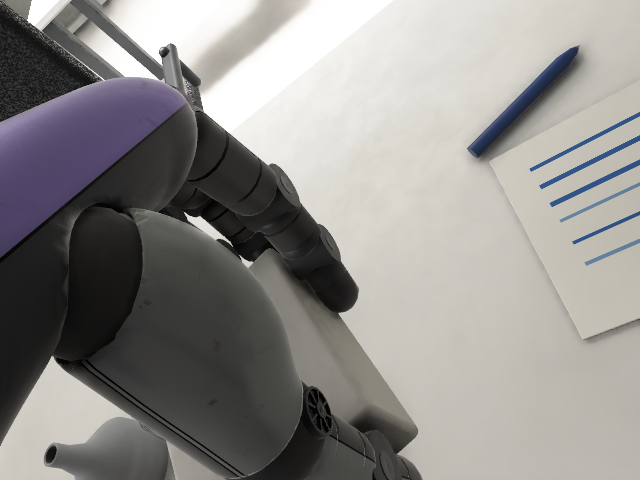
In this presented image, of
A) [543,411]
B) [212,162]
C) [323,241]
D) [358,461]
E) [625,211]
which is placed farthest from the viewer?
[625,211]

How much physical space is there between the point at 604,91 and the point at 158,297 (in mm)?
523

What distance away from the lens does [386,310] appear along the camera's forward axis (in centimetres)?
53.3

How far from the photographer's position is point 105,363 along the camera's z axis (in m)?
0.123

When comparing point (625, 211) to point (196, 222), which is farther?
point (196, 222)

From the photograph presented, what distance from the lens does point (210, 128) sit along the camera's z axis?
0.221 metres

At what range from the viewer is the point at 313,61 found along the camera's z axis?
2160 millimetres

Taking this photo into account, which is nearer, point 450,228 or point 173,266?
point 173,266

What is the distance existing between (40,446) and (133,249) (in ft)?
2.592

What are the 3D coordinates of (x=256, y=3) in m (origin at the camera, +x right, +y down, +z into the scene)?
(-0.331, -1.232, 2.698)

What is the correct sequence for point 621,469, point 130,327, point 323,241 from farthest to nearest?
point 621,469
point 323,241
point 130,327

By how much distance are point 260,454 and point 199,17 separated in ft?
10.693

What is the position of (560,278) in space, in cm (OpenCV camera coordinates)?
(20.7, 3.3, 44.7)

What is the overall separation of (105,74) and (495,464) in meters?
2.393

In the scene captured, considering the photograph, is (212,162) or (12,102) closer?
(212,162)

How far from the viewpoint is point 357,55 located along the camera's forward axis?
2.486 feet

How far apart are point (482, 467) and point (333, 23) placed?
2104mm

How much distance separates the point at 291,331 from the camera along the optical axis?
0.266 m

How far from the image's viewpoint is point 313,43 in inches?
87.47

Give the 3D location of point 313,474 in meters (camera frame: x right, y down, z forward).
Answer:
(-0.002, 0.079, 0.173)

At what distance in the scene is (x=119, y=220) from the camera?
0.130 m

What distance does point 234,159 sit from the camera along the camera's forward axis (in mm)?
234

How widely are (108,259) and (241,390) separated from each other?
0.165 feet
